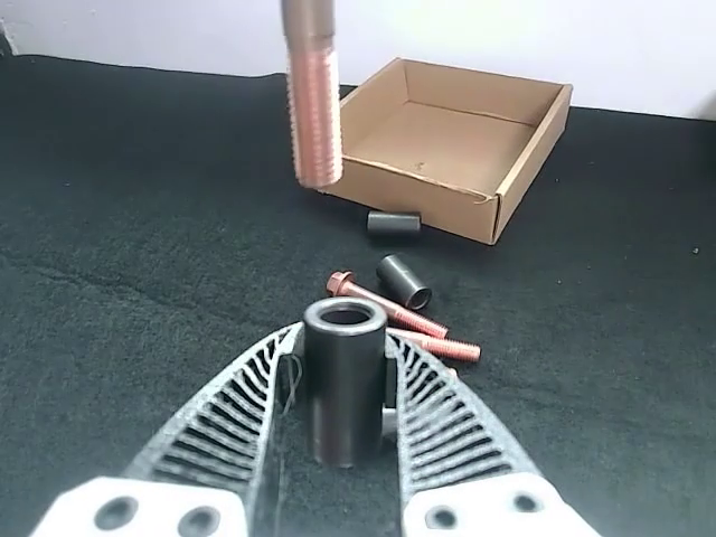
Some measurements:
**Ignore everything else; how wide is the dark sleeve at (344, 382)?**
~0.019 metres

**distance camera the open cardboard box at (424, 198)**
~0.339 metres

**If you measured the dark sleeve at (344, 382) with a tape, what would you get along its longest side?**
~0.043 metres

